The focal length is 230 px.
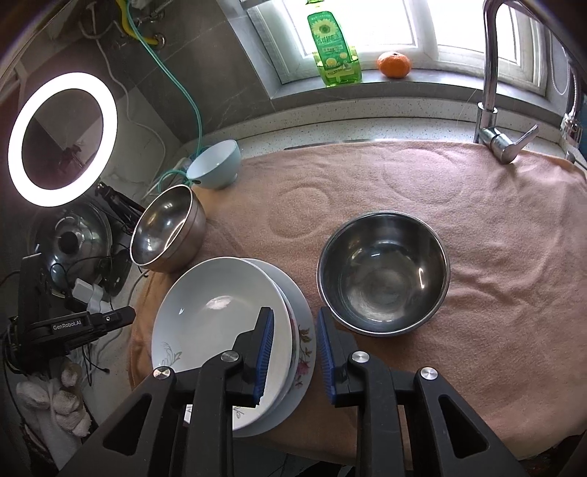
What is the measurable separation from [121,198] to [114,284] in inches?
8.44

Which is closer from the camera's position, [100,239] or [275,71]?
[275,71]

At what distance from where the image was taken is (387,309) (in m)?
0.193

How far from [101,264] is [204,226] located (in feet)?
1.443

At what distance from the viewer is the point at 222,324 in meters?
0.245

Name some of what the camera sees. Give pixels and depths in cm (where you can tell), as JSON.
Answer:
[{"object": "towel", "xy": [495, 228]}, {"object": "pale blue bowl", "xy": [217, 165]}, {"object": "steel bowl", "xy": [383, 273], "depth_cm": 20.5}]

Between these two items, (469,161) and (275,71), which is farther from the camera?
(275,71)

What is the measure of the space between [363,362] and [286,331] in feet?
0.353

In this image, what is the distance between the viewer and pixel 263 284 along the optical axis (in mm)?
209

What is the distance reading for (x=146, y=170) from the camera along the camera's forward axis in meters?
0.515

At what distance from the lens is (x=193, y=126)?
1.800 ft

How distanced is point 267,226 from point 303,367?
19.0 cm

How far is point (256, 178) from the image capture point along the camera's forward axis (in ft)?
1.231

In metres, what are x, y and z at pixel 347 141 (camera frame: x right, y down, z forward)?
(0.104, -0.225, 0.399)

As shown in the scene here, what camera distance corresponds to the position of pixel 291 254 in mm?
273

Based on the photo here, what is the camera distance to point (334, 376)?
73mm

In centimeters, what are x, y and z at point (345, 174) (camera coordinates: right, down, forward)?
(7.3, -11.6, 30.5)

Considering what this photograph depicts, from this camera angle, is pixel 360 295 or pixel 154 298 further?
pixel 154 298
